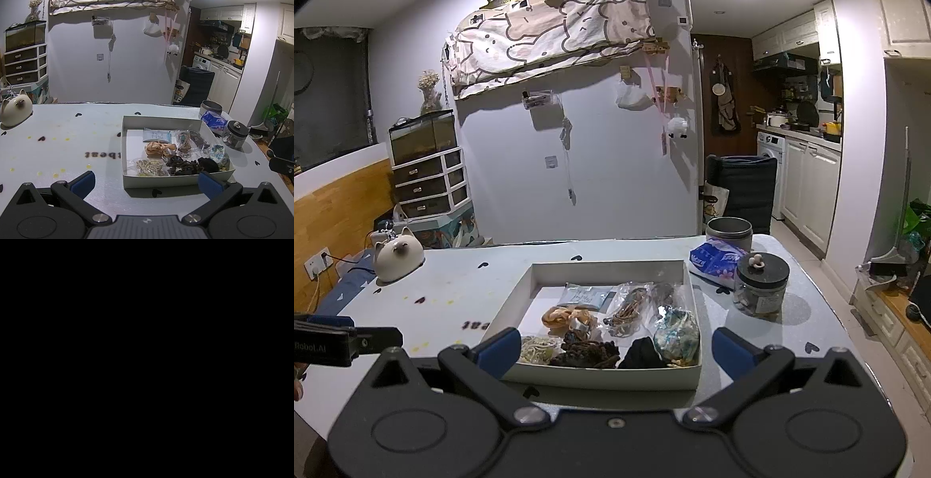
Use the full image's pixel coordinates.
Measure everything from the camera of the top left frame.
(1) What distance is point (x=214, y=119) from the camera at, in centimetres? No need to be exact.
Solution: 63 centimetres.
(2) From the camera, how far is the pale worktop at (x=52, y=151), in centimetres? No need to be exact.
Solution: 42 centimetres.
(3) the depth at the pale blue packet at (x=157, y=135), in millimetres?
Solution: 547 millimetres.
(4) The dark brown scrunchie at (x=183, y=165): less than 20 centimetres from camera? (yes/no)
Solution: No.
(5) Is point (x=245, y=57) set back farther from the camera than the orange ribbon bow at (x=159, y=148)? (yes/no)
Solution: Yes.
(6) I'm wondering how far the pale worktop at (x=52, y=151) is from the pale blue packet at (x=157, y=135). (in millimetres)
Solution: 359 millimetres.
